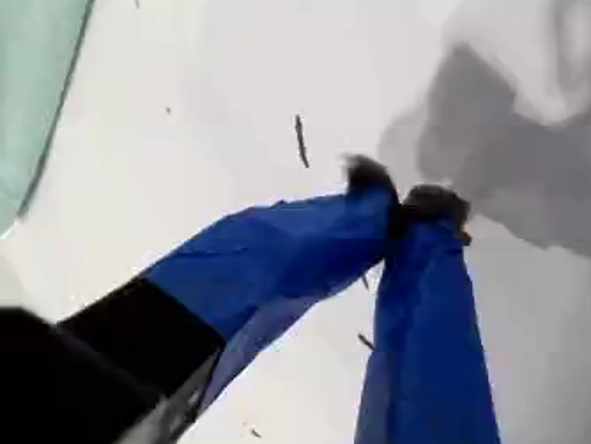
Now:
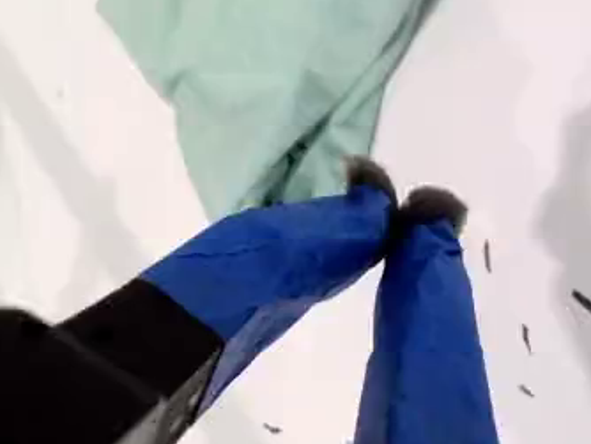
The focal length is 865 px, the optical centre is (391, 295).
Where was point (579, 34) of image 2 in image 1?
out of view
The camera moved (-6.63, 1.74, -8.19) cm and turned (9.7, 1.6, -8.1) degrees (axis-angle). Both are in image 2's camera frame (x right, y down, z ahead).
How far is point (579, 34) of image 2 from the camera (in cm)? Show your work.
Match in image 1: out of view, so can't triangulate
Depth by eye ≈ 26.1 cm
